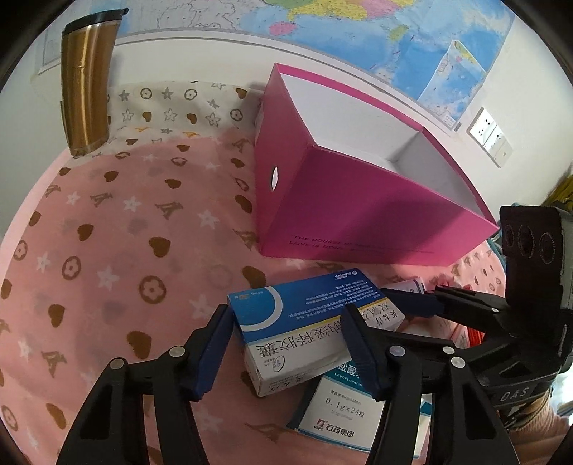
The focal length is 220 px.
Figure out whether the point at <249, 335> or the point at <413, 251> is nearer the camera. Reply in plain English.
It looks like the point at <249, 335> is nearer.
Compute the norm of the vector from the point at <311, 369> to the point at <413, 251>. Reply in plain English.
17 centimeters or so.
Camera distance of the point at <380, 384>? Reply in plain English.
Close to 6 centimeters.
